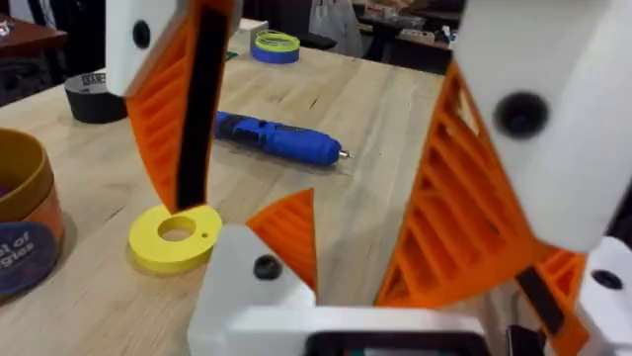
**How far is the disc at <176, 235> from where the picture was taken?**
37cm from the camera.

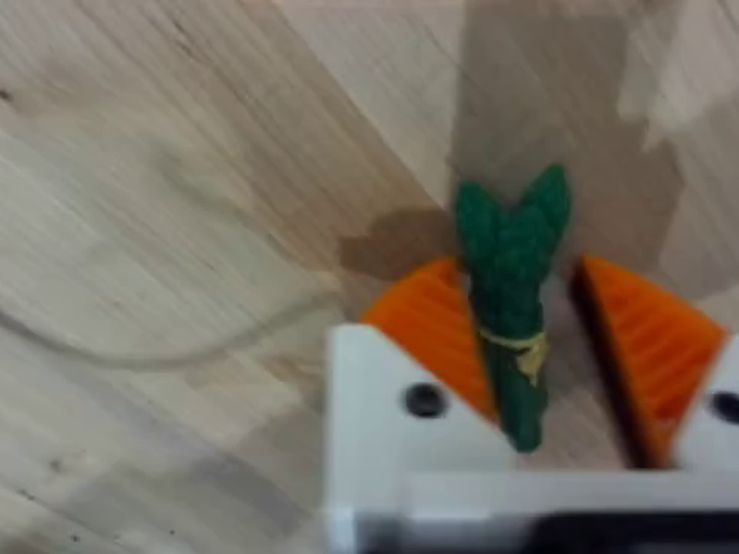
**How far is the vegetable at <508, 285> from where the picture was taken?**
19cm from the camera.

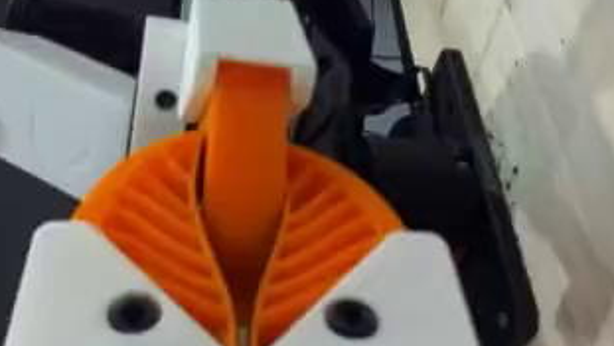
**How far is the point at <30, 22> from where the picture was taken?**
32cm from the camera.

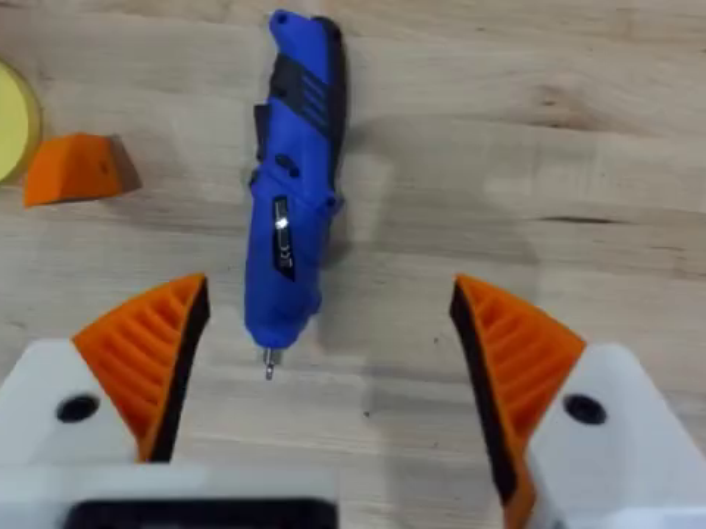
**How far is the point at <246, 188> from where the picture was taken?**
36cm from the camera.

